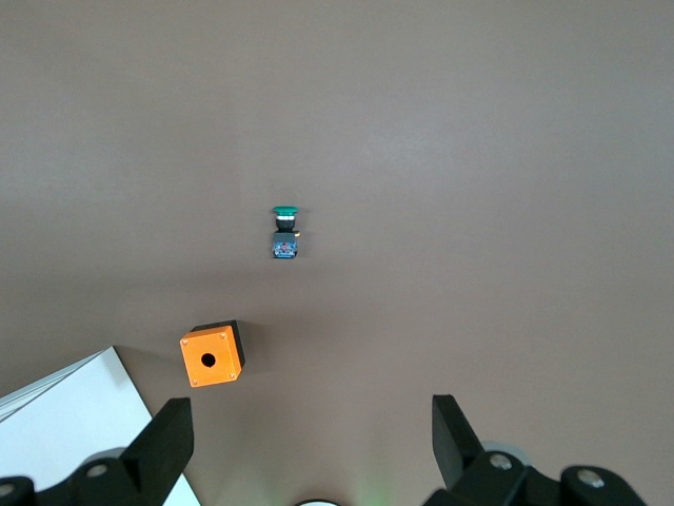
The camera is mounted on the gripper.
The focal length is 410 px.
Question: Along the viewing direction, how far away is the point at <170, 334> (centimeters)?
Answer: The camera is separated from the point at <170, 334> by 67.3 cm.

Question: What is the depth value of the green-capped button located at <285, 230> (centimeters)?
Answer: The green-capped button located at <285, 230> lies at roughly 62.9 cm from the camera.

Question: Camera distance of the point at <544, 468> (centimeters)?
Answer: The depth at the point at <544, 468> is 70.9 cm.

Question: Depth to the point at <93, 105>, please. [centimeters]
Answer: In this image, the depth of the point at <93, 105> is roughly 61.9 cm.

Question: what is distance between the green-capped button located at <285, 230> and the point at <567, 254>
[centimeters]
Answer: As the crow flies, the green-capped button located at <285, 230> to the point at <567, 254> is 45.1 cm.

